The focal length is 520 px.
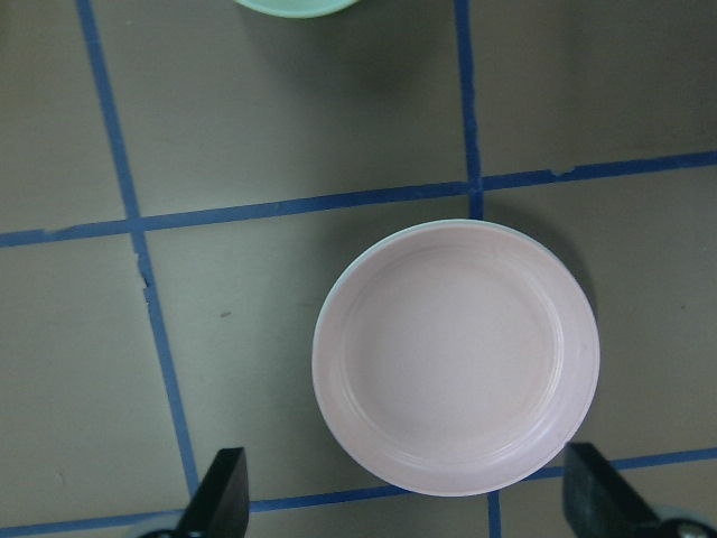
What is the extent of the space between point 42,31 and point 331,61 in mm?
190

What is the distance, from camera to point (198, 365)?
15.60 inches

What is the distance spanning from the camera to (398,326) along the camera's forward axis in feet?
1.268

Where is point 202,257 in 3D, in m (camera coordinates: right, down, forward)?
(-0.115, -0.010, 0.377)

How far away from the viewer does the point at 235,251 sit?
1.234ft

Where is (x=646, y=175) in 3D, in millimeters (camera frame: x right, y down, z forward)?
(204, -68, 370)

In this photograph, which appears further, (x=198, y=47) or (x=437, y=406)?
(x=437, y=406)

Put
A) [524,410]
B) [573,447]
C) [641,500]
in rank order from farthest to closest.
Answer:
[524,410] → [573,447] → [641,500]

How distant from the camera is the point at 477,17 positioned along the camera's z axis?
0.342 meters

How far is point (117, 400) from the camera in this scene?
40.1 cm

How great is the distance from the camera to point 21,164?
358mm

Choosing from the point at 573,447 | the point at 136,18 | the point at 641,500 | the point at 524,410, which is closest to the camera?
the point at 641,500

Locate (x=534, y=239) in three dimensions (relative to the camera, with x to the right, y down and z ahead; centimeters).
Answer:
(12.7, -2.3, 37.9)

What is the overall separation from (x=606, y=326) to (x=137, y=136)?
369mm

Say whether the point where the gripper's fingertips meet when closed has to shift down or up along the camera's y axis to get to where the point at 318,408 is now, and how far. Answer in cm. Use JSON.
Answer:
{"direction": "down", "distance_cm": 5.1}

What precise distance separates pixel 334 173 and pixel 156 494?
296mm

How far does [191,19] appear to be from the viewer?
0.339 m

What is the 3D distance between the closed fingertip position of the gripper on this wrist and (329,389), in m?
0.227

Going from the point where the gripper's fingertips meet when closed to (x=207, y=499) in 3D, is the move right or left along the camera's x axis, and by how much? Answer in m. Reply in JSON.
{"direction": "left", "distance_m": 0.048}

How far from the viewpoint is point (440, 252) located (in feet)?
1.197

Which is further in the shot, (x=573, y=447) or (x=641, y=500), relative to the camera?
(x=573, y=447)

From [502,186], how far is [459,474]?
221mm

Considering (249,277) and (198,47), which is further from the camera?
(249,277)

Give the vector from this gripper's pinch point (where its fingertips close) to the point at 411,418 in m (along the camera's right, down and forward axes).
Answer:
(0.027, 0.057, 0.245)

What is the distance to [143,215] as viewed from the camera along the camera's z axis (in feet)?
1.209

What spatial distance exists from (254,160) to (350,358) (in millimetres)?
158

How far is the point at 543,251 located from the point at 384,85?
0.510 feet
